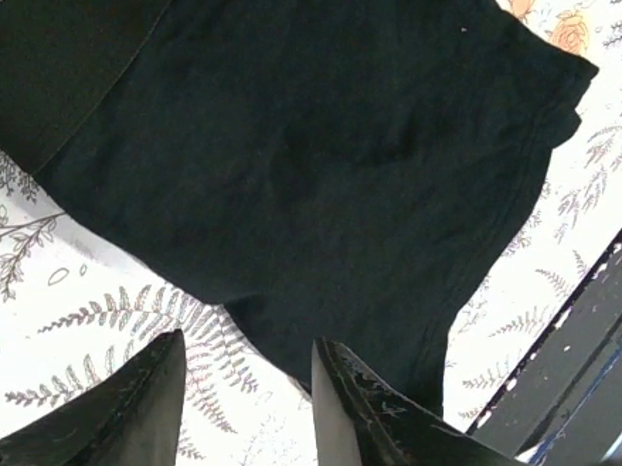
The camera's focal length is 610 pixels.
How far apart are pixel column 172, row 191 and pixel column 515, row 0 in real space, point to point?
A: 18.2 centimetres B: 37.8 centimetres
A
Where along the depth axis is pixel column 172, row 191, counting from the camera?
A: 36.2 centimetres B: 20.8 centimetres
B
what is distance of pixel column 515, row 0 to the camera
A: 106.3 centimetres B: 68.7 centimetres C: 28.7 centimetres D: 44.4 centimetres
C
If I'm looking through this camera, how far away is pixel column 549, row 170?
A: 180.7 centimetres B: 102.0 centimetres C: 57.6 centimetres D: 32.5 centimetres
D
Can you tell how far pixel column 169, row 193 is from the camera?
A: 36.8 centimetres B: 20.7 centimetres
B
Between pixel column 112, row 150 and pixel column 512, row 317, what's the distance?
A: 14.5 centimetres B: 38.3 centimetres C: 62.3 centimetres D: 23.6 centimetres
D
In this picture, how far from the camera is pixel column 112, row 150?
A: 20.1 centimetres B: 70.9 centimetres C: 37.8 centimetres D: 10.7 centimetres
A
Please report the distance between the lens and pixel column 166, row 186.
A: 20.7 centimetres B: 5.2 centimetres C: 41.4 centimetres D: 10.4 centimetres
A
